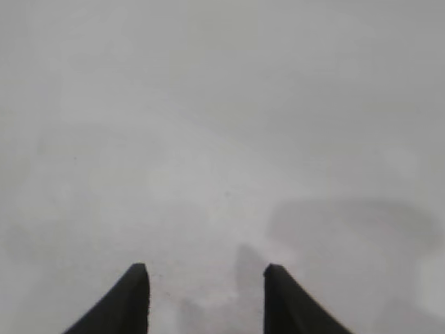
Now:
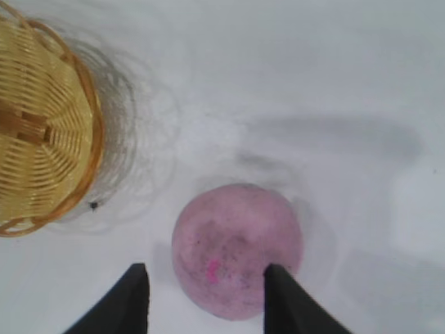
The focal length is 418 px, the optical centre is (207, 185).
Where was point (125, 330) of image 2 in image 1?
on the gripper
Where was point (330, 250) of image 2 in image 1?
out of view
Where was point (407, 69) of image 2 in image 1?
[435, 275]
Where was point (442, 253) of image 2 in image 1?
out of view
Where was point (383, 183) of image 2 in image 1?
out of view
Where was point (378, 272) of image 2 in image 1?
out of view
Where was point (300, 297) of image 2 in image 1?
on the gripper
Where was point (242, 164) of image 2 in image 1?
out of view
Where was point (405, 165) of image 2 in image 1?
out of view
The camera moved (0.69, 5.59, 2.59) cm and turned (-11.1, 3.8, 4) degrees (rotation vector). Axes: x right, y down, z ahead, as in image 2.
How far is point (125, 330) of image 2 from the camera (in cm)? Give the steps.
Match in image 1: it moves with the camera, so can't triangulate
Depth by eye ~ 9.0 cm
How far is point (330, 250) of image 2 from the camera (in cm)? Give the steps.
Match in image 1: out of view, so can't triangulate
Depth by eye ~ 23.5 cm
